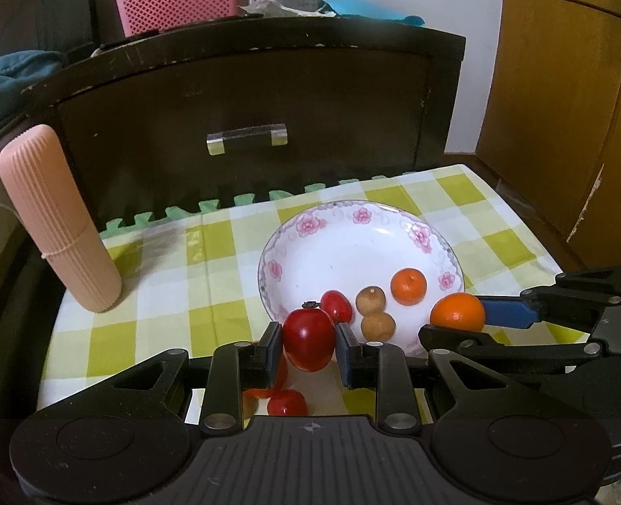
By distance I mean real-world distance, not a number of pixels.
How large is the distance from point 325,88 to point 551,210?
68.8cm

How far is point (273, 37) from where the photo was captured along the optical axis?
0.259 metres

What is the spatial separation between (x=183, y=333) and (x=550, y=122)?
888 mm

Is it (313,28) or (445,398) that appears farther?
(313,28)

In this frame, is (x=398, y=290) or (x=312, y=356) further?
(x=398, y=290)

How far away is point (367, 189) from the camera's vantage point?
0.387m

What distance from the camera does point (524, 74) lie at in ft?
1.919

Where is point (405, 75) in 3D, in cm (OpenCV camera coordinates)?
(11.4, -21.5, 31.6)

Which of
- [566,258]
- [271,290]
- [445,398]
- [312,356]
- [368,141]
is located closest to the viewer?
[445,398]

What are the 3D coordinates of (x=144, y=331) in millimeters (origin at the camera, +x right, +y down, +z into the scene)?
(-156, 73, 252)

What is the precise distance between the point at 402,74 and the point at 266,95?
0.164 metres

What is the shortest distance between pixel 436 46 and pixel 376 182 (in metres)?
0.201

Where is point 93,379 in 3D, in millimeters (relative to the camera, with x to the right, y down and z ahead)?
(-198, 113, 211)

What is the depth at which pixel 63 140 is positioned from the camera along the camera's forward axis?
0.263m

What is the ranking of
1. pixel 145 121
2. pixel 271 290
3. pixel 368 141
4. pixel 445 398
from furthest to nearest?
pixel 368 141 → pixel 145 121 → pixel 271 290 → pixel 445 398

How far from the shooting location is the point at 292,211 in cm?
36.3

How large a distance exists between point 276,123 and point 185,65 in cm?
12.6

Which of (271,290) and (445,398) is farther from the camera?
(271,290)

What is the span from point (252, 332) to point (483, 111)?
0.959 m

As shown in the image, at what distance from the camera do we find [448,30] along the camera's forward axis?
0.607 m

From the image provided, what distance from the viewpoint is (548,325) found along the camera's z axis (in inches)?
9.64

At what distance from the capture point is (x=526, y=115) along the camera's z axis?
24.80 inches

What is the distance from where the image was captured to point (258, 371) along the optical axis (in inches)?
4.05
